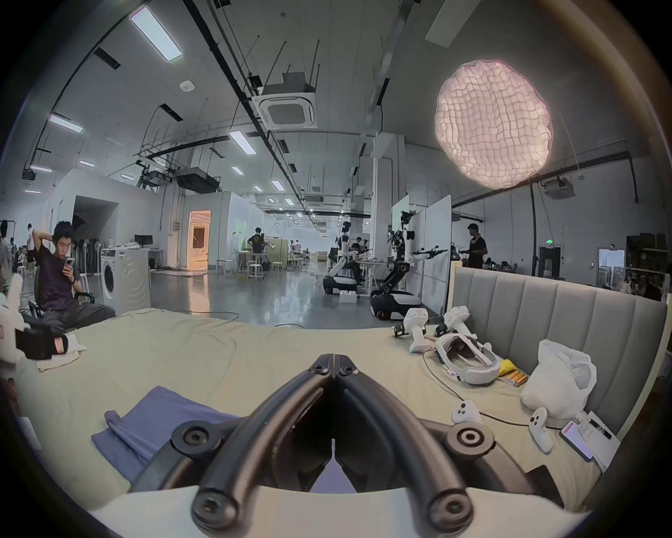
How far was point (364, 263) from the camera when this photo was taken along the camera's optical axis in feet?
13.799

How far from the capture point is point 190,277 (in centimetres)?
464.3

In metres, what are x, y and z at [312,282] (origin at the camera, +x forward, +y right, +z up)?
(5.265, -0.633, -0.359)

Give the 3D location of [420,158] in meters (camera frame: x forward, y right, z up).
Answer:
(6.074, 3.055, 4.024)

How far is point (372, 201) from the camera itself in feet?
20.092

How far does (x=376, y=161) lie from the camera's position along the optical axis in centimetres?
575.5

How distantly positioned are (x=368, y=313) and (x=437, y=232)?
1645 millimetres

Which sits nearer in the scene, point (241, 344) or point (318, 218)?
point (241, 344)

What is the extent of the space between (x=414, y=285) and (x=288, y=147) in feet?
20.793

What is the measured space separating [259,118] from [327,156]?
3772 mm

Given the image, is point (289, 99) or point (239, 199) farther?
point (239, 199)

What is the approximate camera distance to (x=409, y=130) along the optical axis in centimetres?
495.4

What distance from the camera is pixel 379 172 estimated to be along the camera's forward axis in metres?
5.764

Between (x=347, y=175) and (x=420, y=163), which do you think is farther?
(x=347, y=175)

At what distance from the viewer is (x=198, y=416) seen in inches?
12.08

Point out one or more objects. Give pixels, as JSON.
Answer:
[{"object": "grey headboard", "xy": [545, 319]}, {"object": "shirt", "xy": [164, 422]}, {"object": "white plastic bag", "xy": [561, 386]}, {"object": "seated person", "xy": [59, 276]}]

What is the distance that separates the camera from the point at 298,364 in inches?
25.25

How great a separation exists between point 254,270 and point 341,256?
109.75 inches
